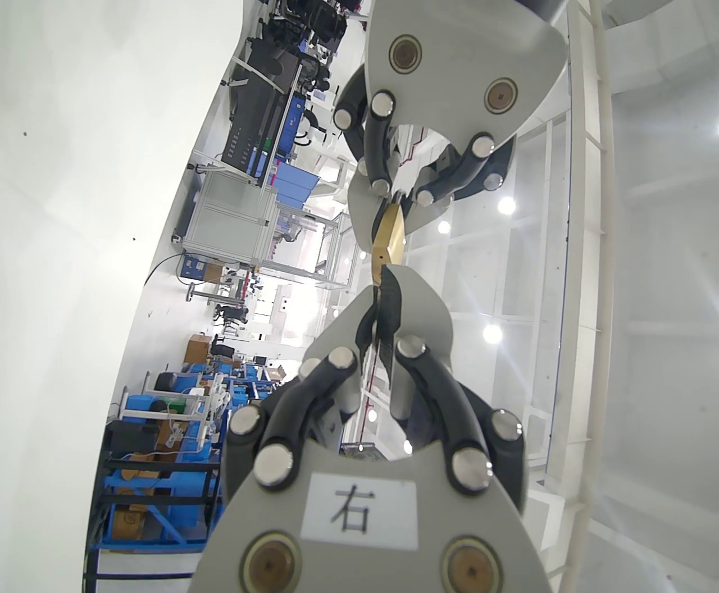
spatial distance the surface at x=131, y=410 to the surface at x=276, y=307: 3.71 m
front-most of the surface at x=276, y=307, the surface at x=131, y=410: the surface at x=131, y=410
farthest of the surface at x=132, y=529 and the surface at x=262, y=320: the surface at x=262, y=320
the surface at x=265, y=324 camera depth: 5.80 m
camera proximity the surface at x=181, y=459 vs the surface at x=633, y=327: the surface at x=181, y=459
